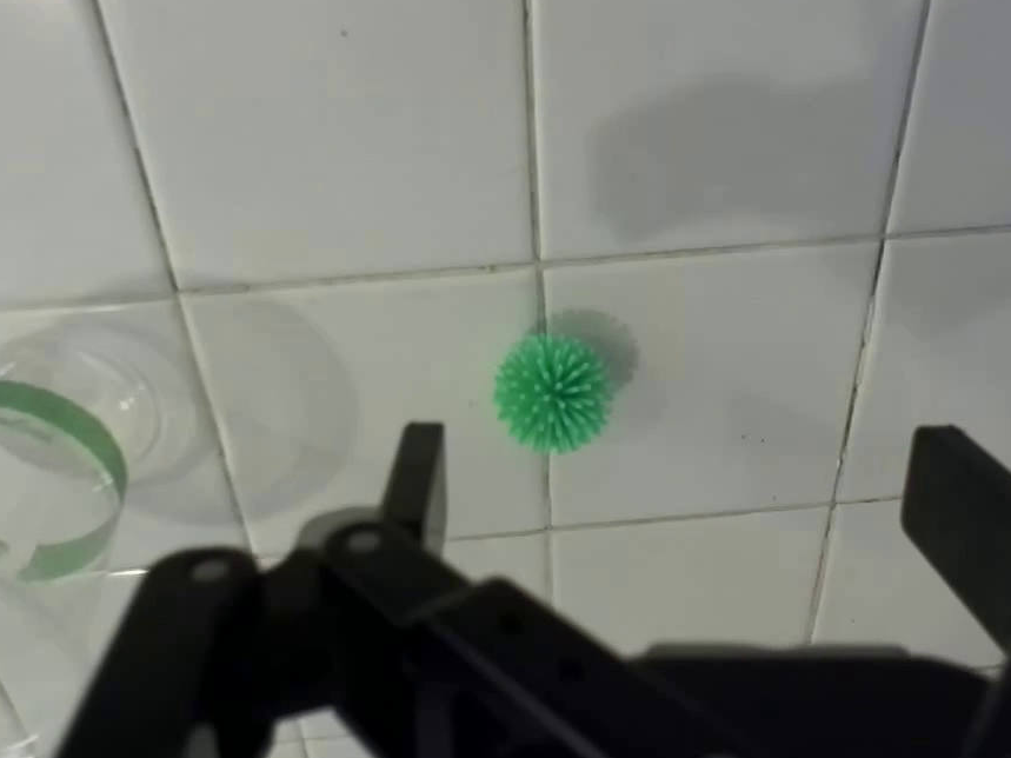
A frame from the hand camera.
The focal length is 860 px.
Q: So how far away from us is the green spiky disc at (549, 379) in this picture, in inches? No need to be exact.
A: 11 in
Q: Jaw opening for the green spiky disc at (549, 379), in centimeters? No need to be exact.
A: 4 cm
